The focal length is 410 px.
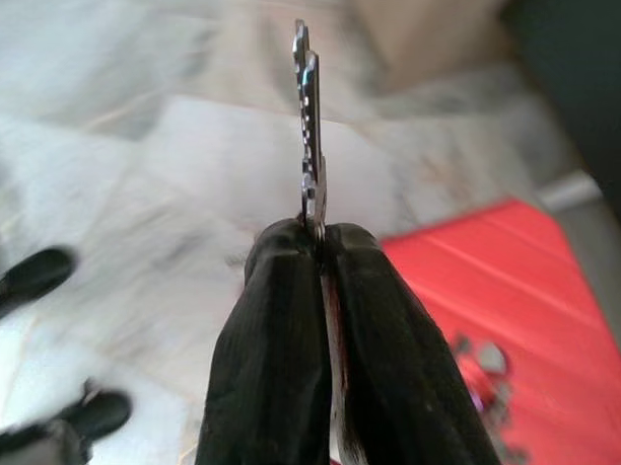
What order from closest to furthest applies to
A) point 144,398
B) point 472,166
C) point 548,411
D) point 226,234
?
point 548,411, point 144,398, point 226,234, point 472,166

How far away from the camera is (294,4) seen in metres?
0.947

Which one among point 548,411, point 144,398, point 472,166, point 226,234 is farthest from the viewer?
point 472,166

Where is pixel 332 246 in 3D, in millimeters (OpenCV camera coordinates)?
(4, 3, 82)

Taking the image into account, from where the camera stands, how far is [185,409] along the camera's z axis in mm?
700

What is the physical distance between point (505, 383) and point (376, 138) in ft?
2.109

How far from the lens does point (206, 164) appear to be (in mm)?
830

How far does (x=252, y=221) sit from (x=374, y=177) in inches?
10.98

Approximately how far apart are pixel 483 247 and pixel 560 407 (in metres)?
0.152

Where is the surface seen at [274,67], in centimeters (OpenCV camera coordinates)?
(-8.0, -36.6, 90.2)

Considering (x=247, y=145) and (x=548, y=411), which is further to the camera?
(x=247, y=145)

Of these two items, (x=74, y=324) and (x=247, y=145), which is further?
(x=247, y=145)

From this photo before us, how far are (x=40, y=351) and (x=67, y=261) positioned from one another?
0.492 ft

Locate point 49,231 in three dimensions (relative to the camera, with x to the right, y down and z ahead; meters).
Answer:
(-0.467, -0.002, 0.726)

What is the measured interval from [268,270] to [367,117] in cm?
89.4

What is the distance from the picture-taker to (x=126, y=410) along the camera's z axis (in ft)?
2.212

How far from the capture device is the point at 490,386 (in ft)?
1.160

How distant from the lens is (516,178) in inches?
37.13

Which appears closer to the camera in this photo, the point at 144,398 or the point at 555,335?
the point at 555,335

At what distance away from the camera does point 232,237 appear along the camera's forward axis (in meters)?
0.798

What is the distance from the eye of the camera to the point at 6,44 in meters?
0.830

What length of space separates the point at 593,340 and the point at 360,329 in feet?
1.399

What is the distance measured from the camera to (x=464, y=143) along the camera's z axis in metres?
0.941
